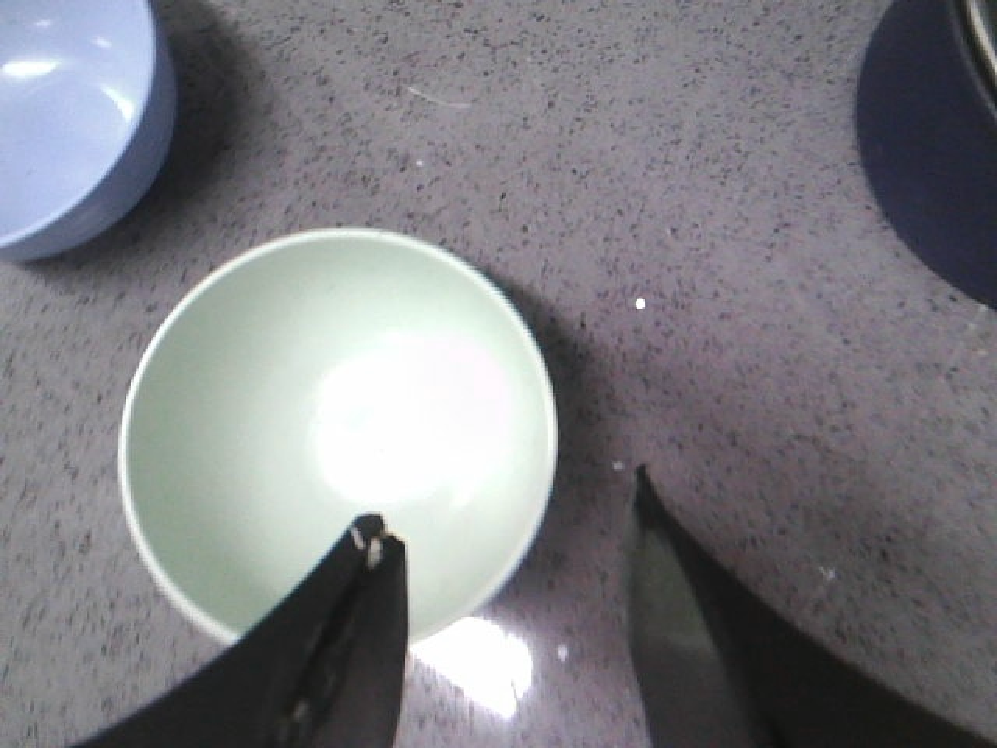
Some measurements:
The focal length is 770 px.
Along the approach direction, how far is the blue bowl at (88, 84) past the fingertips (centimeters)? 23.6
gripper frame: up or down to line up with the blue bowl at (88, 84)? up
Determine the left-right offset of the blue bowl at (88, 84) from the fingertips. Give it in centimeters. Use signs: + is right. -17.1
